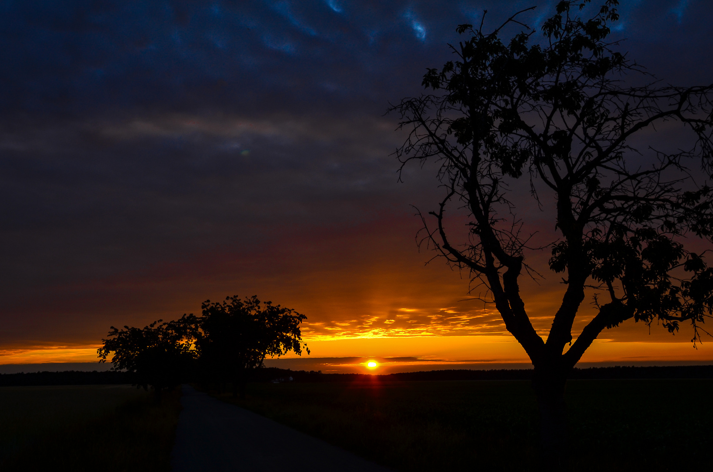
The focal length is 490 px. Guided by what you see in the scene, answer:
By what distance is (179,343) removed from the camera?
53.7 m

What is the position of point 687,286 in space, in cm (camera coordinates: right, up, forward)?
(589, -91, 873)

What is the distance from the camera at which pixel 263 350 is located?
196 feet

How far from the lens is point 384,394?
72.4m

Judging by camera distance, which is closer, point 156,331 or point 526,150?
point 526,150

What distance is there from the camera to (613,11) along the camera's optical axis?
10.7 meters

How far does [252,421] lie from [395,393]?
175 feet

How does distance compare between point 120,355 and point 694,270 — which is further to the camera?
point 120,355

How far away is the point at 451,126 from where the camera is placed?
38.2ft

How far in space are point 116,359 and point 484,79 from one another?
5023cm

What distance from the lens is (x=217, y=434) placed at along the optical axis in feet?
62.1

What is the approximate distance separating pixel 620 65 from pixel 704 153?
2593mm

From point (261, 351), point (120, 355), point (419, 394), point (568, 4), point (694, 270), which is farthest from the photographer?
point (419, 394)

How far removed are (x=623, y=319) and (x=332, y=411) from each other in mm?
18304

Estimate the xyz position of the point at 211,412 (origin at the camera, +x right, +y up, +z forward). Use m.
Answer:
(-9.75, -11.88, 32.97)

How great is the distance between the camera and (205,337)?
201 feet

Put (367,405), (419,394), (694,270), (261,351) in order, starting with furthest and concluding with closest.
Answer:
(419,394) > (261,351) > (367,405) > (694,270)

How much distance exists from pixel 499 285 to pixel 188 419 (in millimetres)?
22958

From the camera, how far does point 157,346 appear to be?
1938 inches

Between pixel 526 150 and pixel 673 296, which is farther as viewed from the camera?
pixel 526 150

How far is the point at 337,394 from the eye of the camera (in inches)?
2660

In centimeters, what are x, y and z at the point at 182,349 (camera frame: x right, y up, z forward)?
(-1877, -1224, 5294)

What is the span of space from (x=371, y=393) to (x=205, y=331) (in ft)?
94.4
